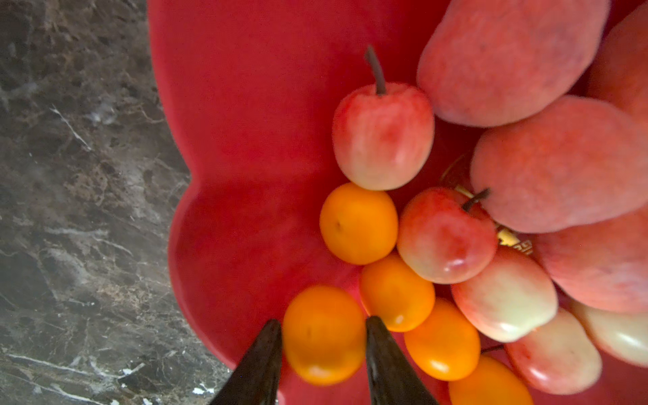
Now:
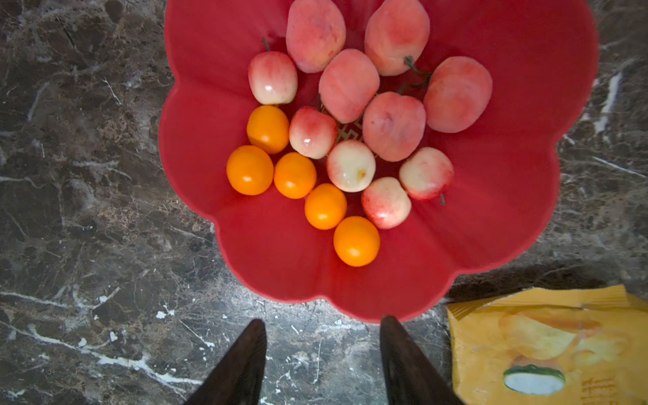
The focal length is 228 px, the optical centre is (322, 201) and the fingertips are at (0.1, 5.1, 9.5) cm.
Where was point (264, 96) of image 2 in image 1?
[368, 175]
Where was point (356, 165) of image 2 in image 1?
[523, 309]
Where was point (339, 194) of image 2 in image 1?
[473, 334]
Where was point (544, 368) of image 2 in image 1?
out of view
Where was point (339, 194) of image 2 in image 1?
[472, 334]
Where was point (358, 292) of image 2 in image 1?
out of view
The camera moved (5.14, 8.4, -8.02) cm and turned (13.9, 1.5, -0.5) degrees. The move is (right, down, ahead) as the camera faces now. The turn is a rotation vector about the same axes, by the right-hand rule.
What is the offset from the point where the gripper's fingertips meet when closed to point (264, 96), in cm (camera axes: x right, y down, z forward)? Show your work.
Same point in image 1: (368, 175)
Lens distortion: small
Without the rotation = (368, 175) rotated by (-13.9, -1.5, 0.5) degrees = (362, 231)
Disparity in y = 231 - 96 = 135 px
Pixels from centre = 231 - 201 = 30 px
Depth = (focal length * move down - pixels from centre * move ahead) / disparity = (228 * 8.4 - 30 * (-8.02)) / 135 = (1915.2 - (-240.6)) / 135 = 2155.8 / 135 = 16.0 cm
Right of the camera: about -4.1 cm
Down from the camera: about -6.9 cm
From the fingertips = (right, down, depth) - fingertips = (-4.1, -6.9, 16.0) - (0.1, 5.1, 9.5) = (-4.2, -12.0, 6.5) cm
Between the fingers? no
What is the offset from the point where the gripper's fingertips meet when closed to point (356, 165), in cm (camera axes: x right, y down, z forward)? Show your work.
Same point in image 1: (523, 309)
Lens distortion: small
Without the rotation = (523, 309) rotated by (-13.9, -1.5, 0.5) degrees = (543, 385)
Disparity in y = 385 - 165 = 220 px
Pixels from centre = 385 - 201 = 184 px
Depth = (focal length * move down - pixels from centre * move ahead) / disparity = (228 * 8.4 - 184 * (-8.02)) / 220 = (1915.2 - (-1475.68)) / 220 = 3390.88 / 220 = 15.4 cm
Right of the camera = (x - centre x) * depth / focal length = (356 - 322) * 15.4 / 228 = 2.3 cm
Down from the camera = (y - centre y) * depth / focal length = (165 - 201) * 15.4 / 228 = -2.4 cm
From the fingertips = (right, down, depth) - fingertips = (2.3, -2.4, 15.4) - (0.1, 5.1, 9.5) = (2.2, -7.5, 5.9) cm
Between the fingers? no
